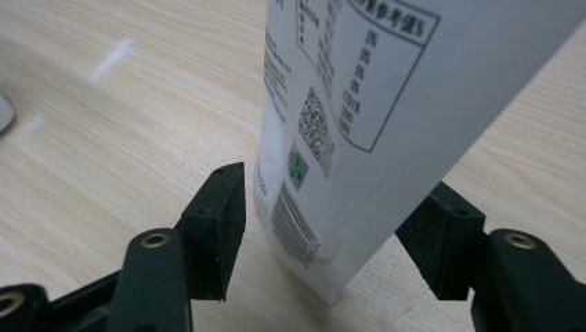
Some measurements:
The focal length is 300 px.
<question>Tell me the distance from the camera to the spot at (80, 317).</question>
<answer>6.1 centimeters</answer>
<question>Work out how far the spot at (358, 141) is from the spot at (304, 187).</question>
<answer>3.5 centimeters</answer>
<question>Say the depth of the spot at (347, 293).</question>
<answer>12.8 centimeters</answer>
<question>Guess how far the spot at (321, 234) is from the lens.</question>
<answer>8.9 centimeters</answer>
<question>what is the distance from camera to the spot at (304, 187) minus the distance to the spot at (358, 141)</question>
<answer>3.1 centimeters</answer>
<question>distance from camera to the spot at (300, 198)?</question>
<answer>9.5 centimeters</answer>
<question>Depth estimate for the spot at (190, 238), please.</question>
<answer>7.0 centimeters</answer>
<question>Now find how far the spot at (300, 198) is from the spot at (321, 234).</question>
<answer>1.3 centimeters</answer>
